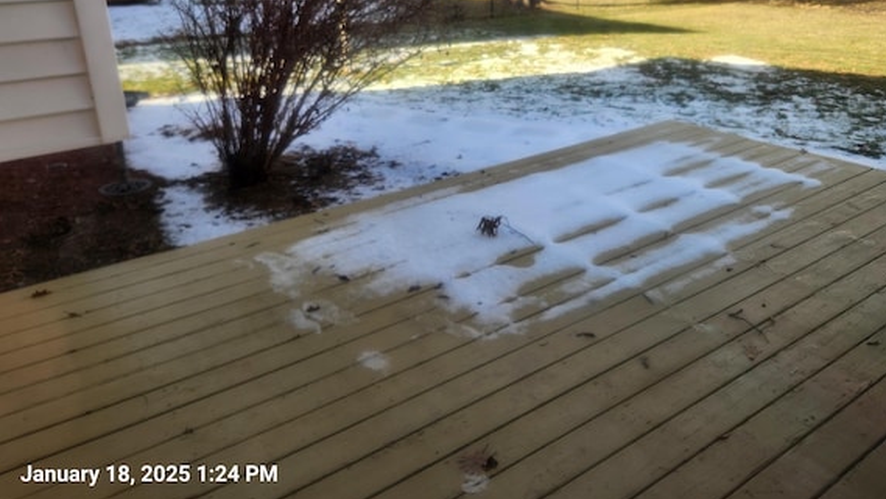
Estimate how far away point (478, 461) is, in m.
1.38
